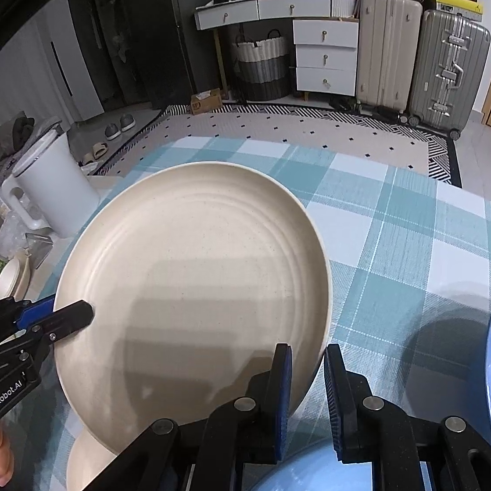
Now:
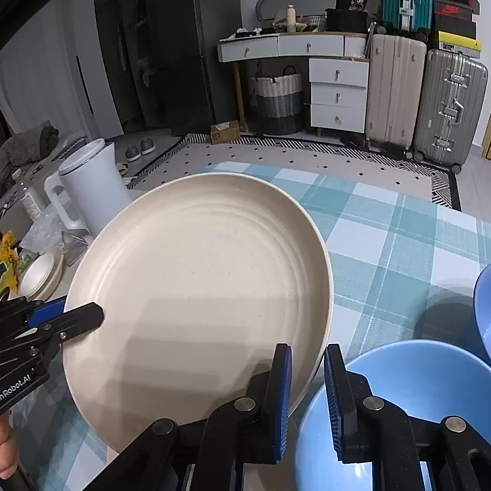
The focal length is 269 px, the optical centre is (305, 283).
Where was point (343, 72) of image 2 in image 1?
[330, 33]
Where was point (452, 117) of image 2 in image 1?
[450, 80]
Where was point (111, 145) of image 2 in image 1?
[63, 136]
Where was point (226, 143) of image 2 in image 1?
[207, 113]
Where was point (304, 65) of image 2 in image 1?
[287, 27]
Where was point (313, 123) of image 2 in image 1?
[299, 87]
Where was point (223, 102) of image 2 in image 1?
[203, 70]
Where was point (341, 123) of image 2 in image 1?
[329, 86]
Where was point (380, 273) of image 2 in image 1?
[360, 279]
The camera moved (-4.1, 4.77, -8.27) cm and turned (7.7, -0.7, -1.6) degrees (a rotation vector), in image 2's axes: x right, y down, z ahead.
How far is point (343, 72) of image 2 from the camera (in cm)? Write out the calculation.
In image 1: (330, 33)
Lens distortion: too large to triangulate
Depth ≈ 130.0 cm
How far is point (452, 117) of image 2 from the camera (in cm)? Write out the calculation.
In image 1: (450, 80)
Lens distortion: too large to triangulate
Depth ≈ 123.7 cm
